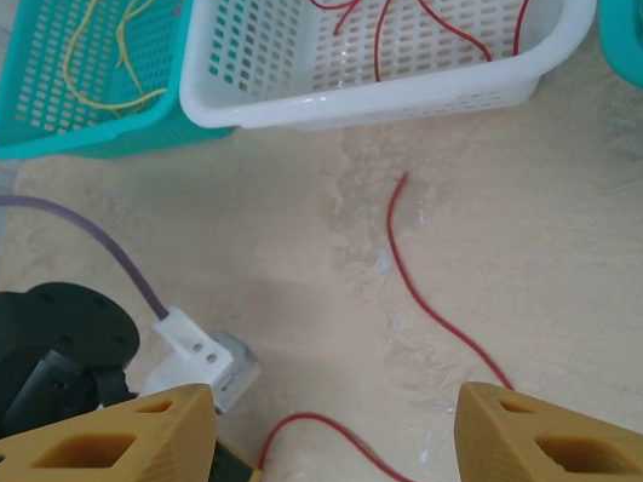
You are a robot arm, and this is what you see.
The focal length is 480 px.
Tell me the distance from the camera to the point at (161, 342). (in cm) Answer in a sentence. -> From the viewpoint of this photo, the point at (161, 342) is 44.4 centimetres away.
what is distance of the white basket at pixel (360, 102) to the camera
(in cm) Answer in a sentence. -> The z-distance from the camera to the white basket at pixel (360, 102) is 26.6 centimetres.
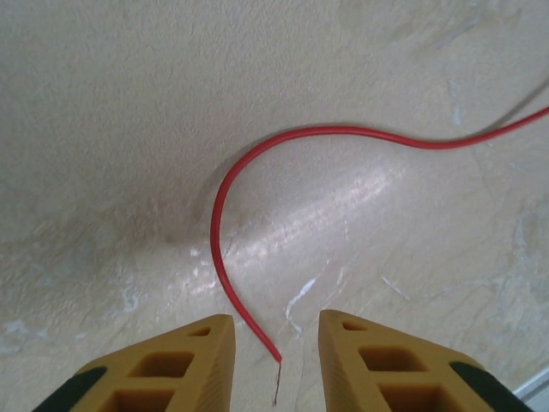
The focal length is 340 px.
Tell me the distance from the camera to the point at (441, 338). (in cm) Answer in a sentence. -> From the viewpoint of this photo, the point at (441, 338) is 17.4 centimetres away.
what is distance of the point at (75, 93) to the camera
(in cm) Answer in a sentence. -> The z-distance from the camera to the point at (75, 93) is 10.1 centimetres.
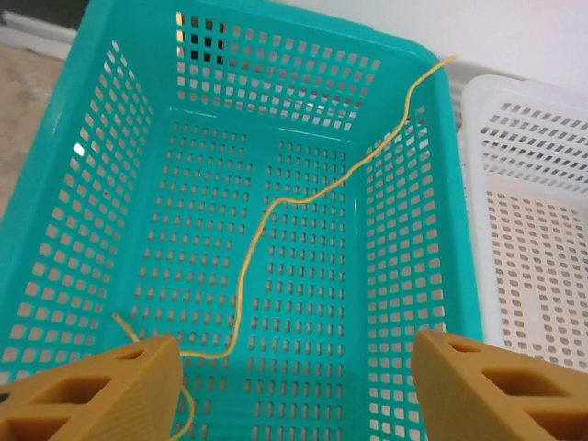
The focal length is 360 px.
Tell me the distance from the camera to the point at (524, 176). (in cm) Answer in a sentence. -> From the viewpoint of this photo, the point at (524, 176) is 37.7 centimetres away.
what is distance of the point at (260, 144) to the camera
(in cm) Answer in a sentence. -> The z-distance from the camera to the point at (260, 144) is 33.7 centimetres.
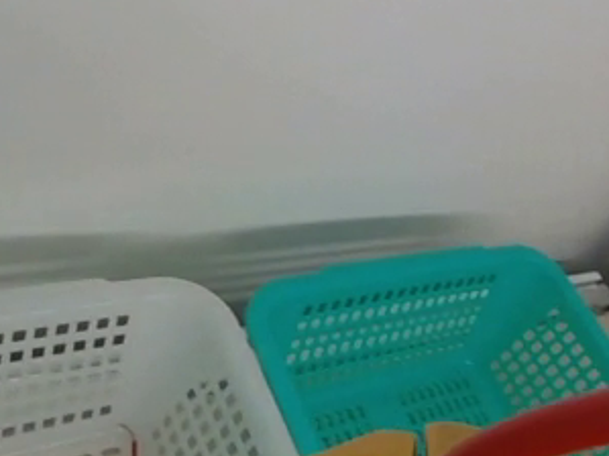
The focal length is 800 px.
Tell me the distance from the camera to the teal basket at pixel (561, 361). (in cm) Answer in a sentence. -> From the viewpoint of this photo, the teal basket at pixel (561, 361) is 57.6 centimetres away.
what is distance of the point at (223, 444) to the camera
(in cm) Answer in a sentence. -> The z-distance from the camera to the point at (223, 444) is 44.4 centimetres.
